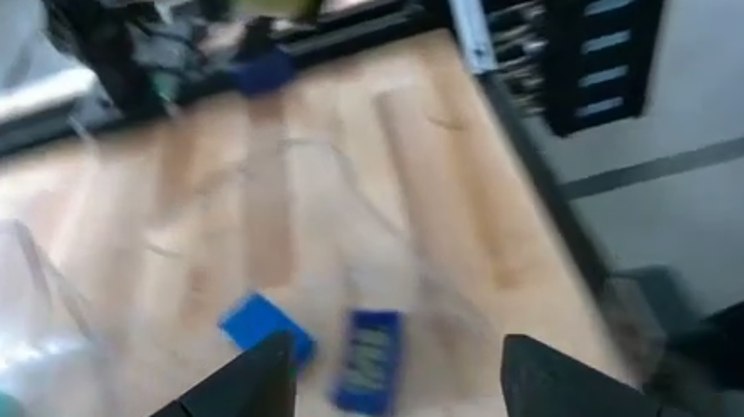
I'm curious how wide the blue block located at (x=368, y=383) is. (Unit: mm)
32
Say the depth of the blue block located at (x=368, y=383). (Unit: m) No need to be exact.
0.31
